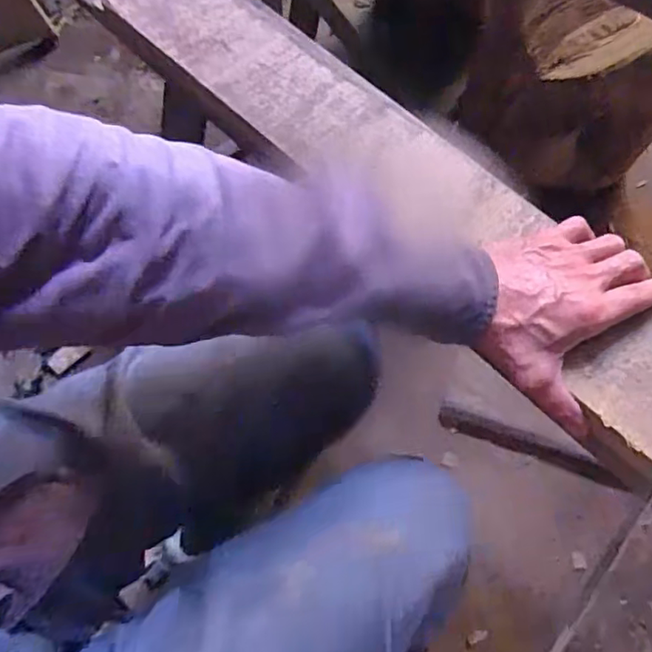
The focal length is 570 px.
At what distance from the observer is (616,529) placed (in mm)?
809

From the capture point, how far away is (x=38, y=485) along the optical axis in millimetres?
452

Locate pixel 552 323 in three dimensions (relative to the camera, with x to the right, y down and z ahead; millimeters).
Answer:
(154, -3, 372)

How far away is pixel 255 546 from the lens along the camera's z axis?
16.44 inches

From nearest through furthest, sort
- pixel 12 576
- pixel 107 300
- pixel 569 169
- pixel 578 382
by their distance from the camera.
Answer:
pixel 107 300
pixel 578 382
pixel 12 576
pixel 569 169

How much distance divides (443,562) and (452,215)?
23.8 centimetres

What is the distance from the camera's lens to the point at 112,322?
330 mm

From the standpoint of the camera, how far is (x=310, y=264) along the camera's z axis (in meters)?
0.329

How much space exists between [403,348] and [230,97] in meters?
0.472

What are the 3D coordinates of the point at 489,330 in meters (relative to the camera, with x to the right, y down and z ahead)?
(0.110, 0.000, 0.374)

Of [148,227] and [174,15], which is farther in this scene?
[174,15]

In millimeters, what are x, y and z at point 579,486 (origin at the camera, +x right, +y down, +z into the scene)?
(371, 224, 837)

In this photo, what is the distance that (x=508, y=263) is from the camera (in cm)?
39.1

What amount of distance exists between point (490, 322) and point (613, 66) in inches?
22.95

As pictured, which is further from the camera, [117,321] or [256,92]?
[256,92]

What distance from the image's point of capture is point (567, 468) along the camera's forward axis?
0.846m

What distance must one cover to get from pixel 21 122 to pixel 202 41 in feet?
1.018

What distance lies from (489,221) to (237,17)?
1.071 feet

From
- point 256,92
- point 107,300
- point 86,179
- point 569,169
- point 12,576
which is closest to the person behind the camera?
point 86,179

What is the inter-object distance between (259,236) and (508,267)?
0.582 ft

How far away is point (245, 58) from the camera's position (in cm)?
52.0

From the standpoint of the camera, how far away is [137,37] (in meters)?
0.546

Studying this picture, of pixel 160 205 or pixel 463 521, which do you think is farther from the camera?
pixel 463 521
